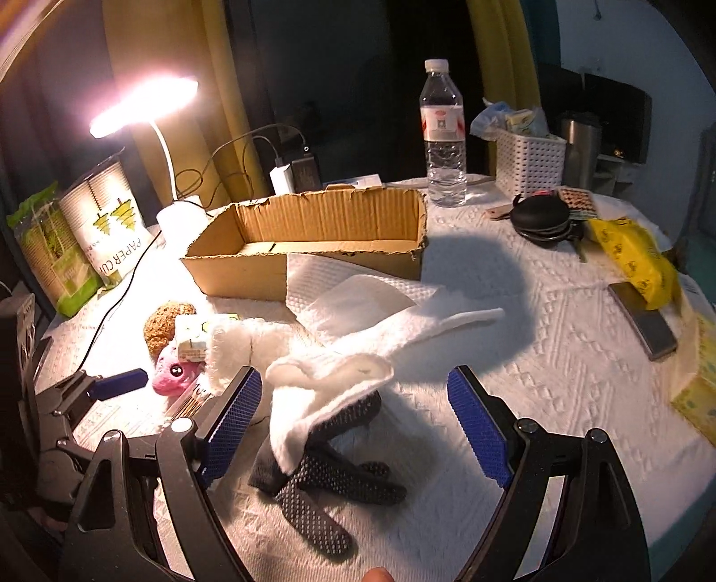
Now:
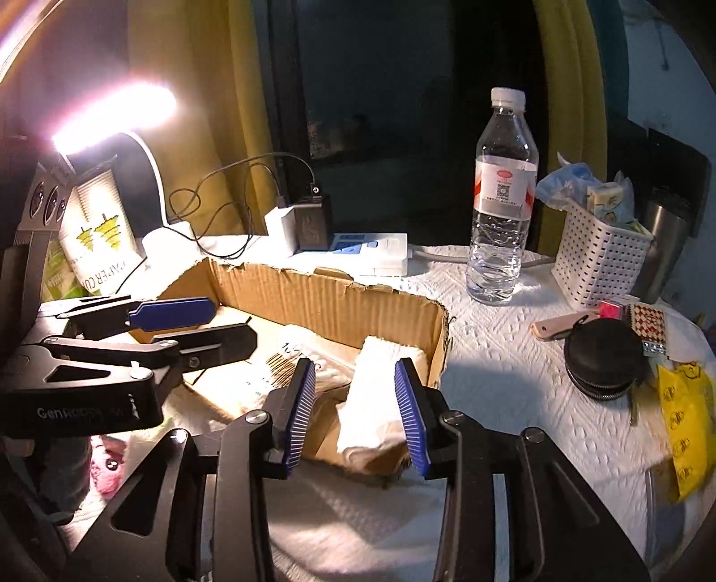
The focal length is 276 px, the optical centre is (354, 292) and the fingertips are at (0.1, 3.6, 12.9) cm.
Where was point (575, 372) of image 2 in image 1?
[521, 228]
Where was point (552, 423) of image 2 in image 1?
[514, 259]
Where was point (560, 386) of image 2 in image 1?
[514, 241]
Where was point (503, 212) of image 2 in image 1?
[444, 137]
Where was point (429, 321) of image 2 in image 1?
[410, 203]
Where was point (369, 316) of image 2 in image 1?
[369, 211]
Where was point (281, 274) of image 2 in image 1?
[300, 197]
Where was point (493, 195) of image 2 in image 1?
[435, 127]
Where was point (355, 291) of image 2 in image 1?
[358, 194]
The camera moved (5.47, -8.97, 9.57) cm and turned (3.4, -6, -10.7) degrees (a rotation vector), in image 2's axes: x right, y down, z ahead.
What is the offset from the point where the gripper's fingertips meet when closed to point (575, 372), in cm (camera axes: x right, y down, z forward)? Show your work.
Match in image 1: (521, 228)
Lens distortion: too large to triangulate
Depth by eye ≈ 17.2 cm
Right of the camera ≈ 18.8 cm
Down from the camera ≈ 6.8 cm
Offset = (right, down, depth) − fingertips = (18.8, 6.8, 17.2) − (0.1, 3.6, 12.9) = (18.7, 3.2, 4.3) cm
Would the fingertips close on that exact spot? no
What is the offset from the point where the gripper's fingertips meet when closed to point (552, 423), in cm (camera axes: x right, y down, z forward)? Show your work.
Match in image 1: (514, 259)
Lens distortion: too large to triangulate
Depth by eye ≈ 16.0 cm
Right of the camera ≈ 15.9 cm
Down from the camera ≈ 10.5 cm
Offset = (right, down, depth) − fingertips = (15.9, 10.5, 16.0) − (0.1, 3.6, 12.9) = (15.8, 6.9, 3.1) cm
Would the fingertips close on that exact spot? no
